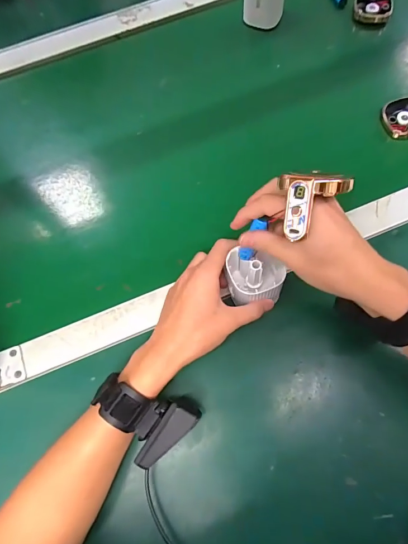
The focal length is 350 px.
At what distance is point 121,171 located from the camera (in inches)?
18.89

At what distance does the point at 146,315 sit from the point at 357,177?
1.071ft

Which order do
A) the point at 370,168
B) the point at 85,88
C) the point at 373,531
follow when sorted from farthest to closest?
the point at 85,88 > the point at 370,168 > the point at 373,531

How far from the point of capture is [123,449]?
0.32m

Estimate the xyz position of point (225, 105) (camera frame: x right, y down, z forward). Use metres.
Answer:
(0.032, -0.241, 0.523)

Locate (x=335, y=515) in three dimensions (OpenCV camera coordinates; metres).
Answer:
(0.126, 0.235, 0.313)

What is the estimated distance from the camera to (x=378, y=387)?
0.35 m

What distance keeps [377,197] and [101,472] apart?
1.433 feet

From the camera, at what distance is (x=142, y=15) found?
0.58 m

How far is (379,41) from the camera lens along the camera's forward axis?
1.770 ft

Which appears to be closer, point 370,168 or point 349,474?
point 349,474

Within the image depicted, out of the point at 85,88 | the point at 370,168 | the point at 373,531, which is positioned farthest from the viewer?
the point at 85,88

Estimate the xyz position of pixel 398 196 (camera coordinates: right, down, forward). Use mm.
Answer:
(241, -92, 425)

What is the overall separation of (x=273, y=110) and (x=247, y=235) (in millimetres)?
296

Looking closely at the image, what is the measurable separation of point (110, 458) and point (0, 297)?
0.782ft

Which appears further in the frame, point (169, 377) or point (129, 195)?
point (129, 195)

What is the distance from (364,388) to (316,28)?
0.53 metres

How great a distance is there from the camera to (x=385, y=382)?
348mm

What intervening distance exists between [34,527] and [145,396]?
12.7cm

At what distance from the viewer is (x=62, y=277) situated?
1.457 ft

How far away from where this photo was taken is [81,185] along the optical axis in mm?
471

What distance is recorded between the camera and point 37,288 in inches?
16.99

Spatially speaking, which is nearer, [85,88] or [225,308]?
[225,308]
